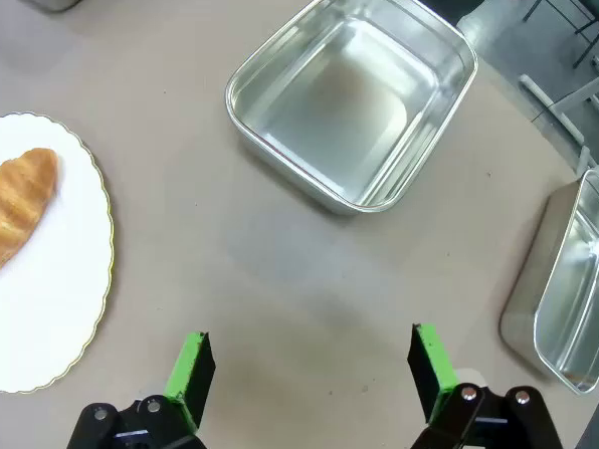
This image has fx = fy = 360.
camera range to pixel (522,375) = 26.7 cm
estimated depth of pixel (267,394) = 23.6 cm
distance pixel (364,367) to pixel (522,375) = 16.0 cm
